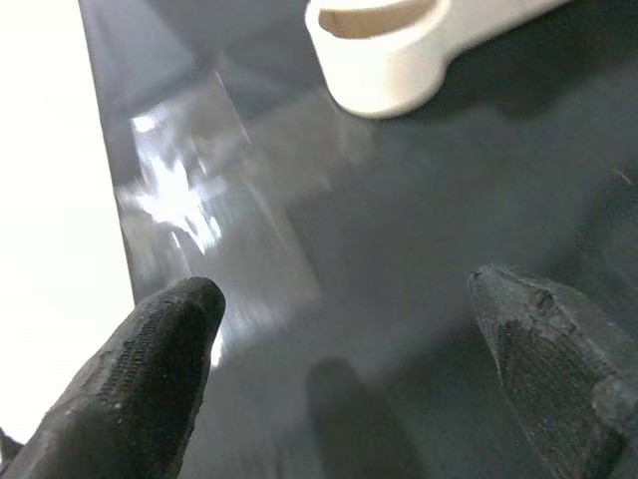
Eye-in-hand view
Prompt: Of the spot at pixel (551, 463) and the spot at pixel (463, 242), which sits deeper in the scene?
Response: the spot at pixel (463, 242)

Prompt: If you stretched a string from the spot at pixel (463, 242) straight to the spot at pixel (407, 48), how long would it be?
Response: 7.8 cm

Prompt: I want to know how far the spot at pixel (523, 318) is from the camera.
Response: 7.4 cm

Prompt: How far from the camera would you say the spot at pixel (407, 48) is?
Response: 15.7 cm

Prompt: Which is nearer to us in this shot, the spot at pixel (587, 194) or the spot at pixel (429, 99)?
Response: the spot at pixel (587, 194)

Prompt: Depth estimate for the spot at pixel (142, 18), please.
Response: 29.0 cm

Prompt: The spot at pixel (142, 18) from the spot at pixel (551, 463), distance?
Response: 34.2 cm

